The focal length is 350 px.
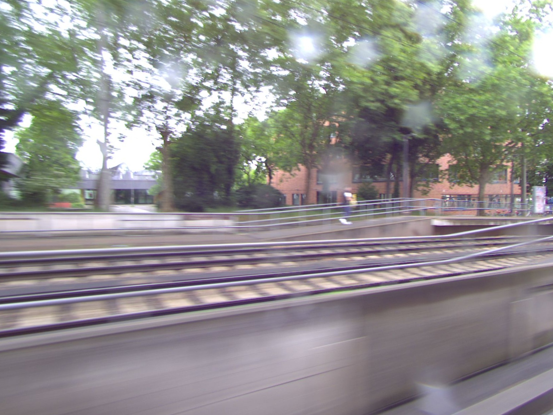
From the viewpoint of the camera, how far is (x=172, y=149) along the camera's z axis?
84.2 feet

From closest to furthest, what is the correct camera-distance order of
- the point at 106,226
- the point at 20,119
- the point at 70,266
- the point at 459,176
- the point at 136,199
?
the point at 70,266
the point at 106,226
the point at 20,119
the point at 459,176
the point at 136,199

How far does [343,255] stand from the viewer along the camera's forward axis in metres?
10.4

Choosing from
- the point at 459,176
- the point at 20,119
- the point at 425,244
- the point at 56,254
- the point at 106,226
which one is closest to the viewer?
the point at 56,254

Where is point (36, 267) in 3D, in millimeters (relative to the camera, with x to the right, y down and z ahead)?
(-4630, 1119, 6624)

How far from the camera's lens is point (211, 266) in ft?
27.1

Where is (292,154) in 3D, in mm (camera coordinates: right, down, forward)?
(1674, -5442, 37537)

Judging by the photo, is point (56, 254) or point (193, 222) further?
point (193, 222)

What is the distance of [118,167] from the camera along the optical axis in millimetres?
68875

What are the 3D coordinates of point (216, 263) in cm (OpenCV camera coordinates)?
(-146, 131, 842)

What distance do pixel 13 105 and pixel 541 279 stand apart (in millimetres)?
26692

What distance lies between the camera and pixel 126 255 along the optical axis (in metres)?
8.87

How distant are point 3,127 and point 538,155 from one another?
44702 mm

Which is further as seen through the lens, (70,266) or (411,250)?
(411,250)

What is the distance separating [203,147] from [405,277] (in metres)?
19.5

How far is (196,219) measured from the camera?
1304cm

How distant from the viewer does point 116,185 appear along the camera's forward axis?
5534 cm

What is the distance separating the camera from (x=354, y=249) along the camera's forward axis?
11.2 m

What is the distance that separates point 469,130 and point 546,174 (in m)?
27.4

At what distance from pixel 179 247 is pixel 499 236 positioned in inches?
659

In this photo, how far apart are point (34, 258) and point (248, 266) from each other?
4.93m

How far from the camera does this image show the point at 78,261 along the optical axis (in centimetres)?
827

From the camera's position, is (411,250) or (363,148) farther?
(363,148)
